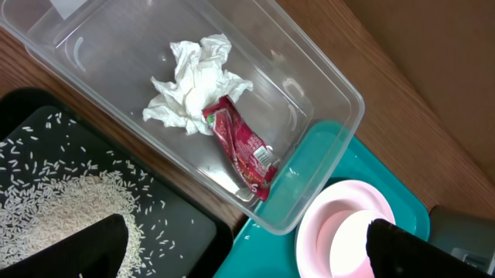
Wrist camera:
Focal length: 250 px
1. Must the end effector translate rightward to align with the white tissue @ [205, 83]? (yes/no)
no
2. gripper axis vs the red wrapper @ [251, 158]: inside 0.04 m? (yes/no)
no
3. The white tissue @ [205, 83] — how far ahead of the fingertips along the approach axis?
0.205 m
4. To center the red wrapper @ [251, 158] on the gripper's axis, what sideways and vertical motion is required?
0.004 m to the right and 0.091 m down
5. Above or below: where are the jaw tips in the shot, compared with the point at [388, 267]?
above
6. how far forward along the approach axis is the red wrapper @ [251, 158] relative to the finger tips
0.208 m
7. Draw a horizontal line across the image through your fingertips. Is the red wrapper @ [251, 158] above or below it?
above
